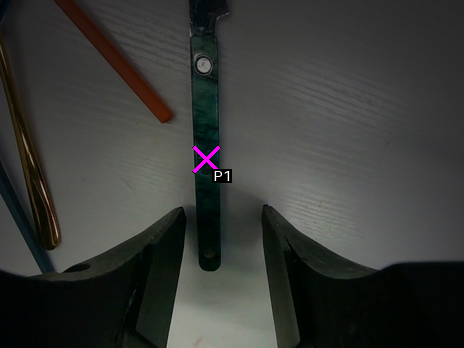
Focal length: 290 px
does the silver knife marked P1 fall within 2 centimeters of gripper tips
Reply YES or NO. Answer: NO
